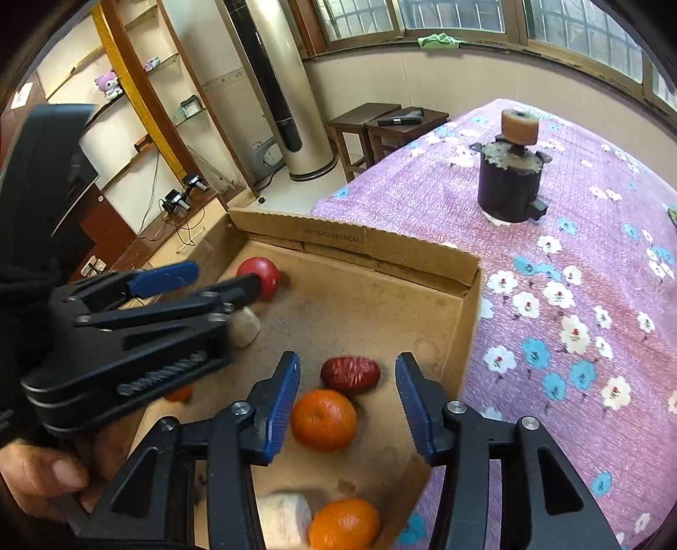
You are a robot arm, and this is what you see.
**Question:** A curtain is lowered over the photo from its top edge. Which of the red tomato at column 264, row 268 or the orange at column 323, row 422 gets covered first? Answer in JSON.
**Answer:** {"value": "the red tomato"}

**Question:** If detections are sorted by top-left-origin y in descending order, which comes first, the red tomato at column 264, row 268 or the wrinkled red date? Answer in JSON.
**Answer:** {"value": "the wrinkled red date"}

